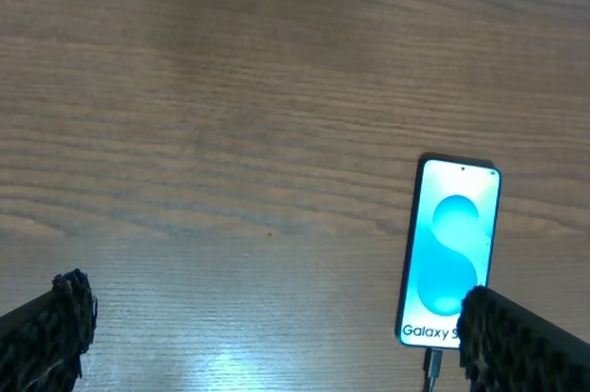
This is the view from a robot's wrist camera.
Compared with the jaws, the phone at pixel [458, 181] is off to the right.
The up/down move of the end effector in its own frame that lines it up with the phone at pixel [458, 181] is 4 inches down.
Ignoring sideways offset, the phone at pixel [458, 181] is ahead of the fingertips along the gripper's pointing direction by 9 inches.
